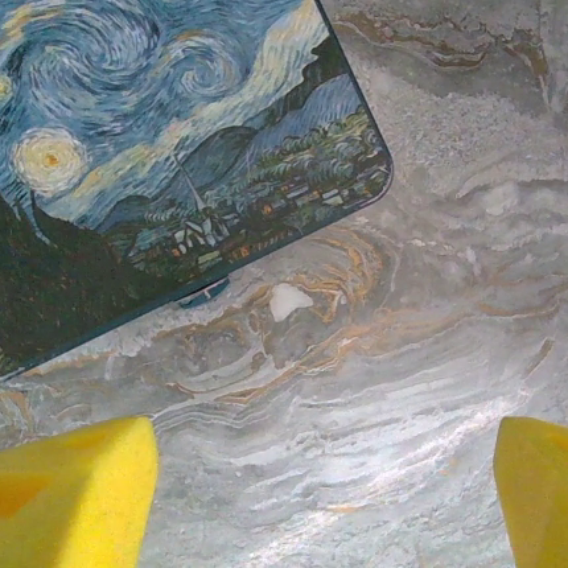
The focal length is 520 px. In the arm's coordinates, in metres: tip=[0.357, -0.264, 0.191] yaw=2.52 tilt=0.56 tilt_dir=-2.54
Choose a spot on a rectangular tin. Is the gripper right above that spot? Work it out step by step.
Rectangular tin: at (115, 132)
Going straight down, the gripper lands at: (255, 346)
Gap right in the image ≈ -0.054 m
Gap up in the image ≈ 0.083 m
Image right, in the arm's axes = (cos(yaw), sin(yaw)) = (cos(2.52), sin(2.52)) = (-0.813, 0.582)
Image up, in the arm's axes = (-sin(yaw), cos(yaw)) = (-0.582, -0.813)
Move = gap right × image right + gap up × image up = -0.054 × (-0.813, 0.582) + 0.083 × (-0.582, -0.813) = (-0.004, -0.099) m
New position = tip + move = (0.357, -0.264) + (-0.004, -0.099) = (0.353, -0.363) m
Length of the move = √((-0.004)² + (-0.099)²) = 0.099 m
Lined up (within 0.02 m)? 0.099 ≥ 0.02, so no
